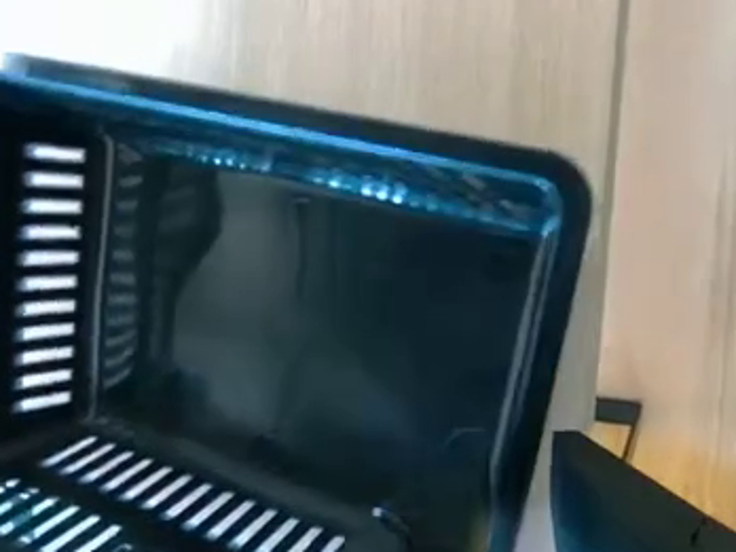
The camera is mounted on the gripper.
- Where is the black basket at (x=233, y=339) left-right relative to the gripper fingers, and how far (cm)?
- Left by 7.1 cm
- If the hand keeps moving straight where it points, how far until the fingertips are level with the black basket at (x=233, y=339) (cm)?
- 7.0 cm
